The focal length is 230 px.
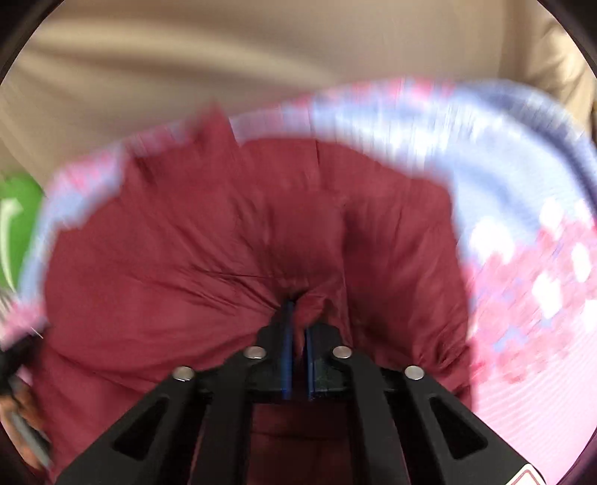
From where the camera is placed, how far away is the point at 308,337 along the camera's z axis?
8.5 cm

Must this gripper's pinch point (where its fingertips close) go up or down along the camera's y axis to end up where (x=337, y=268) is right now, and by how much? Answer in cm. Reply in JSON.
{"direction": "up", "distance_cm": 2.7}

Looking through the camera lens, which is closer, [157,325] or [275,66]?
[157,325]

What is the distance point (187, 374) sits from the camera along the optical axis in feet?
0.203

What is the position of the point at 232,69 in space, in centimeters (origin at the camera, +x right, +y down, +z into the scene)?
(-8.7, -23.5, 22.6)

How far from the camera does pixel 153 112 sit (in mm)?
259

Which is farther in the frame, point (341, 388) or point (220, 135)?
point (220, 135)

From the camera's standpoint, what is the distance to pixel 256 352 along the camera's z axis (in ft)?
0.242

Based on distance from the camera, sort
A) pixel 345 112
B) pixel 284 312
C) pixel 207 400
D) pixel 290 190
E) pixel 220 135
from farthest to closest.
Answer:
pixel 345 112
pixel 220 135
pixel 290 190
pixel 284 312
pixel 207 400

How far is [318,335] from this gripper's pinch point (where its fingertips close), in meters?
0.044

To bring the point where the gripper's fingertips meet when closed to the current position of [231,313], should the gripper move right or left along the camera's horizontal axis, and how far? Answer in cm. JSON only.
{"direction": "left", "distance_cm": 3.7}

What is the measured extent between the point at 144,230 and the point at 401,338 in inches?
6.95

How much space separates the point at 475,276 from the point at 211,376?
153mm

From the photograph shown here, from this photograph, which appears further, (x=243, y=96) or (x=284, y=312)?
(x=243, y=96)

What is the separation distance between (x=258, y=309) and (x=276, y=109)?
0.834 feet

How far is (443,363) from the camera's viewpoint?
8.4 centimetres

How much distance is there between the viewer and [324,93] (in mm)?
267

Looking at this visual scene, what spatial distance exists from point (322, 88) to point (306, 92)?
0.023 metres

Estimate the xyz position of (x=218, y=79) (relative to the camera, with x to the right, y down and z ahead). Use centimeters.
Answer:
(-10.9, -22.9, 23.6)

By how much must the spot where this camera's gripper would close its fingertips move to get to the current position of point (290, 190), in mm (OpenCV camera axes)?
(-6, -75, 17)

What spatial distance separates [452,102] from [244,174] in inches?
10.41

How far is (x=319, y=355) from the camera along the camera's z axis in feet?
0.250

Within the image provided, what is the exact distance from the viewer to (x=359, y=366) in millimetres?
66

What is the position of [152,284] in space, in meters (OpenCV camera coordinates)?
(-0.094, 0.022, 0.127)

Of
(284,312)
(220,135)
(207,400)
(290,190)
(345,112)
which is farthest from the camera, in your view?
(345,112)

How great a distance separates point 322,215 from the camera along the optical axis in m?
0.131

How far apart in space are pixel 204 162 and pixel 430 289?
0.596 ft
